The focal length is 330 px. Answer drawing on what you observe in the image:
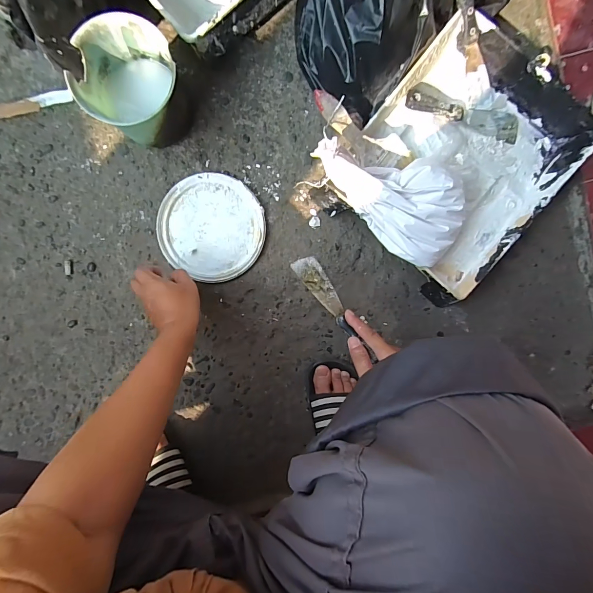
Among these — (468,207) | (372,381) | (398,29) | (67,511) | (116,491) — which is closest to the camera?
(372,381)

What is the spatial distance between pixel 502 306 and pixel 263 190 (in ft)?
1.55

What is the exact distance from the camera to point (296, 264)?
504 mm

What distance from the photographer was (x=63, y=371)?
59.2 cm

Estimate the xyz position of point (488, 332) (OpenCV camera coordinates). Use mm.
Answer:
(348, 66, 604)

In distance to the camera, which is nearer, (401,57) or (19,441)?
(401,57)

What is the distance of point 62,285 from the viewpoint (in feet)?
1.90

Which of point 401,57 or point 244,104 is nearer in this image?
point 401,57

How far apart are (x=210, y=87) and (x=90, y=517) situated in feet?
2.01

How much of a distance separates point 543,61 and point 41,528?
0.81 m

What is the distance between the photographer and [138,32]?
461 millimetres

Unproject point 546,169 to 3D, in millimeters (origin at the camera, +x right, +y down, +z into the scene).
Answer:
(428, -217, 569)

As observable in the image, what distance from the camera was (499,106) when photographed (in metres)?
0.57

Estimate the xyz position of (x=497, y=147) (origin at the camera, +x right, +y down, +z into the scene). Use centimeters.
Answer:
(34.3, -25.6, 56.9)

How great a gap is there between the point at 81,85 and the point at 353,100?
0.40 metres

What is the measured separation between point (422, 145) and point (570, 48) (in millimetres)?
299

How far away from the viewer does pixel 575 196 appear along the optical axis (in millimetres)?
578

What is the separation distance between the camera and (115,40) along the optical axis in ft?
1.56

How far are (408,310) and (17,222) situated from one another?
0.70m

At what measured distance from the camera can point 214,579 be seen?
9.93 inches

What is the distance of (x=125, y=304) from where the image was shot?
0.59m

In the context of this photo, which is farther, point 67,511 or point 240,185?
point 240,185

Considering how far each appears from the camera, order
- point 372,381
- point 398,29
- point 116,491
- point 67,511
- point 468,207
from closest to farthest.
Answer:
point 372,381
point 67,511
point 116,491
point 398,29
point 468,207
